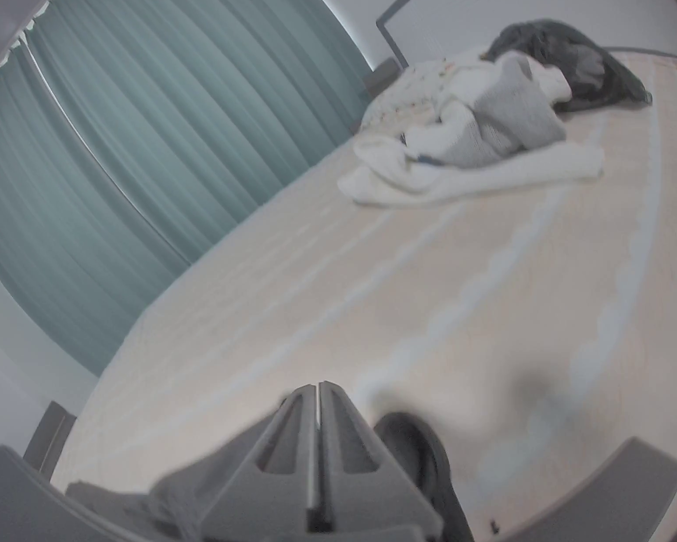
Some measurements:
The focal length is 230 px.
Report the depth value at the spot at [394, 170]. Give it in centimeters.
23.9
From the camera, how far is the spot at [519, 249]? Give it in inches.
5.3
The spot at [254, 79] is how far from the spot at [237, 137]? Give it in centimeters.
36.6
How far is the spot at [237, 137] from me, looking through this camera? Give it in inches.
43.5
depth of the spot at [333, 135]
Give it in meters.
1.291
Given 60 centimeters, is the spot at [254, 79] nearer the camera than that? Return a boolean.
false
